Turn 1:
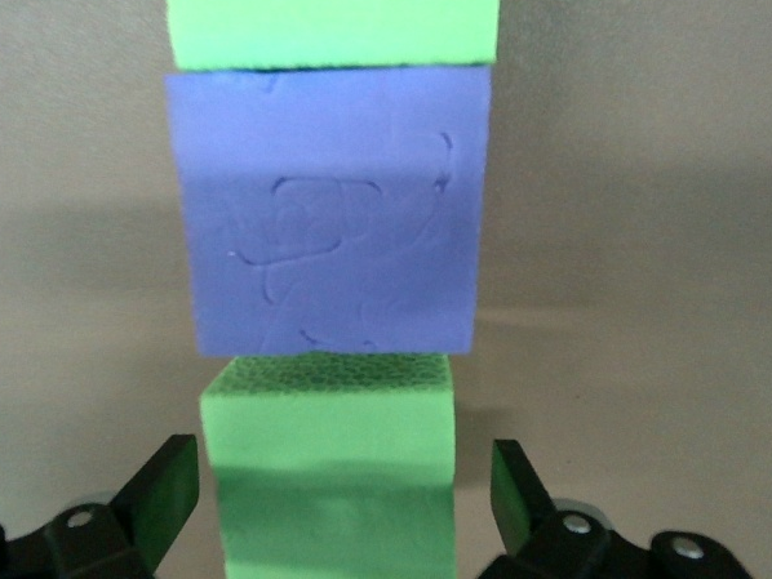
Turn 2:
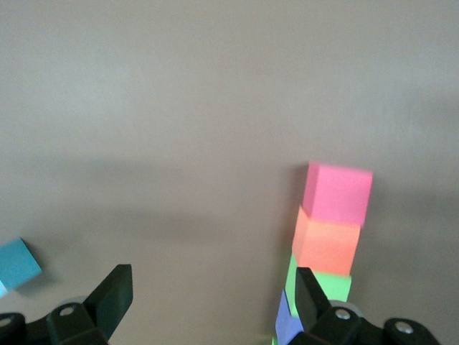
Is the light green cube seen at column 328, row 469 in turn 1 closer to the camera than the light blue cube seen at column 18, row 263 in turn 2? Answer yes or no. yes
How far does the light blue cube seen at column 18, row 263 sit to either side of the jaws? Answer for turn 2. left 0.288 m
